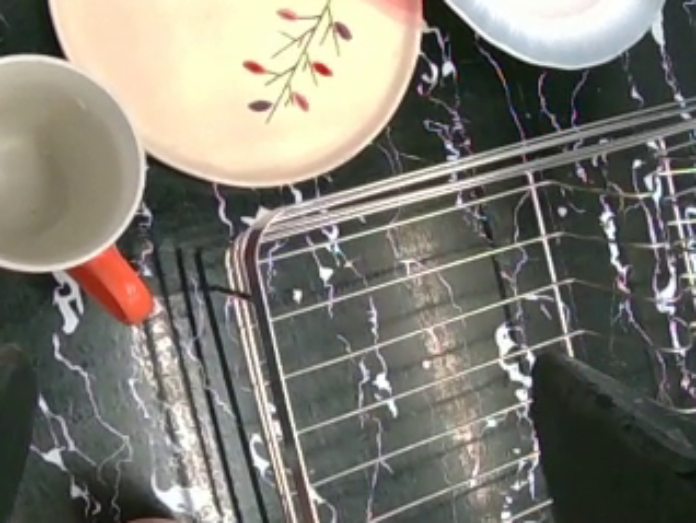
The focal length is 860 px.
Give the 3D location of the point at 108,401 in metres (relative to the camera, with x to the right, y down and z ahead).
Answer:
(-0.120, 0.070, 0.420)

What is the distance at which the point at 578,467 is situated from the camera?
0.127 m

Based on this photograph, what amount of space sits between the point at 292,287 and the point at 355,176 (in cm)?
7.4

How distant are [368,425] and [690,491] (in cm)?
39.7

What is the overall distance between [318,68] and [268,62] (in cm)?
2.9

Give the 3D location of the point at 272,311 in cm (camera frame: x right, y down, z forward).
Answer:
(-4.1, 2.7, 46.1)

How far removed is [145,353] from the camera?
429mm

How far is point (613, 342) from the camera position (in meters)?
0.564

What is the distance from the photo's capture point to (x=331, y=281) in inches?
18.74

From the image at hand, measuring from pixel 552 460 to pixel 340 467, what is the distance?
0.347 metres

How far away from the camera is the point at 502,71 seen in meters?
0.533

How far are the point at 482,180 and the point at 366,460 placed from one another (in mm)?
173

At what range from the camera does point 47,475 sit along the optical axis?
406 millimetres

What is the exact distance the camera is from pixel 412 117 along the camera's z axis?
50.3cm

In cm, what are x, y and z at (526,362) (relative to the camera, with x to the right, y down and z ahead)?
(10.9, 6.2, 53.2)

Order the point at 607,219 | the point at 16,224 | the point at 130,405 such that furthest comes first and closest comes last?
the point at 607,219 → the point at 130,405 → the point at 16,224

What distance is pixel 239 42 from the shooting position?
45.0 centimetres

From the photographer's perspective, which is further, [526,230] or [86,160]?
[526,230]

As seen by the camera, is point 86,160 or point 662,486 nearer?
point 662,486

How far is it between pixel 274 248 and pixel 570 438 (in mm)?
341

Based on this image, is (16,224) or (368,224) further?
(368,224)

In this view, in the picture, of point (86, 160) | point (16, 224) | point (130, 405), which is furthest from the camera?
point (130, 405)

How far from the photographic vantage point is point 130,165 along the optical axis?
0.335 metres
